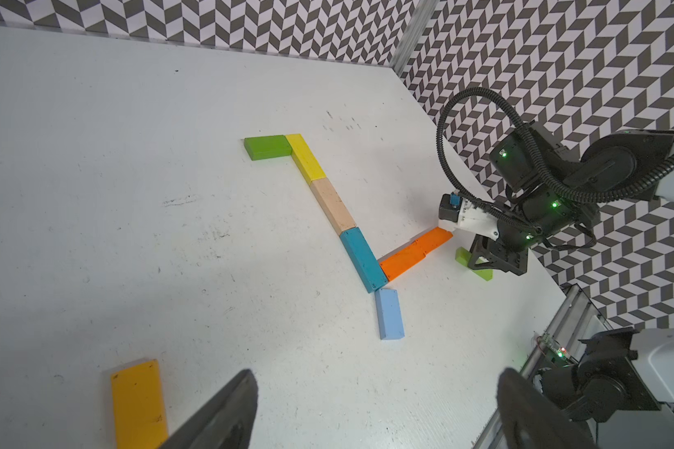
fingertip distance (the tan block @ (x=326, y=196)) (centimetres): 33.9
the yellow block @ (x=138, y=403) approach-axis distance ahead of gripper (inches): 2.8
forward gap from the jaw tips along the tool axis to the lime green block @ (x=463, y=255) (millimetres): 341
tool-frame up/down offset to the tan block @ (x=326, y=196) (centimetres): down 7.2
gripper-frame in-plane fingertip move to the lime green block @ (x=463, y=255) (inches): right 6.8 and down 7.2
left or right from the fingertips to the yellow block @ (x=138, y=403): left
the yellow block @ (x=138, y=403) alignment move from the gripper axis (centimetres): left 18.1 and down 13.4
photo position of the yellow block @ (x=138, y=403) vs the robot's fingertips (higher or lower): lower
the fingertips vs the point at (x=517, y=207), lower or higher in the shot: lower
